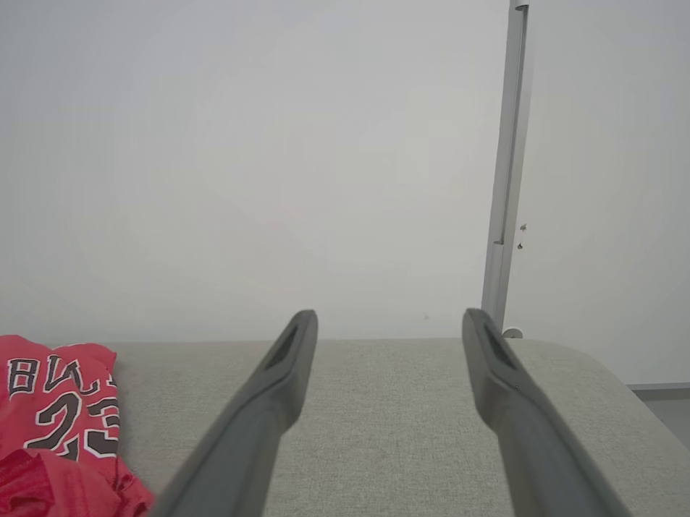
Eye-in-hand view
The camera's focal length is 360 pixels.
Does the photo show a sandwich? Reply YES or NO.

NO

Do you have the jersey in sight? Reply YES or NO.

YES

